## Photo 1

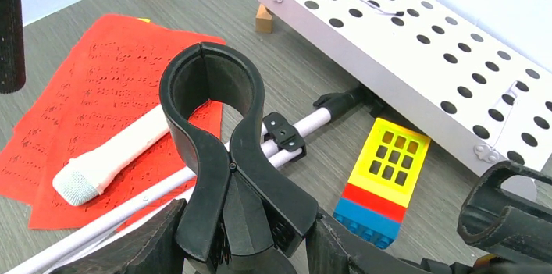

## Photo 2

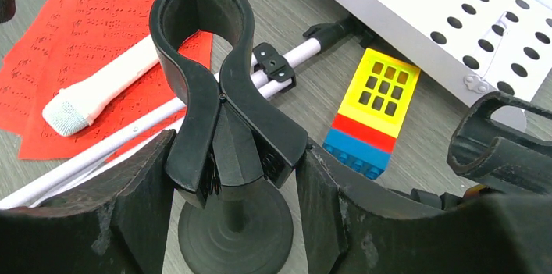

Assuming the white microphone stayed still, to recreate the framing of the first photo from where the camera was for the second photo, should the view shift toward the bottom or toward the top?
toward the top
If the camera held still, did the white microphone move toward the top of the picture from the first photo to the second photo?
yes
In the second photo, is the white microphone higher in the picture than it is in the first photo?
yes
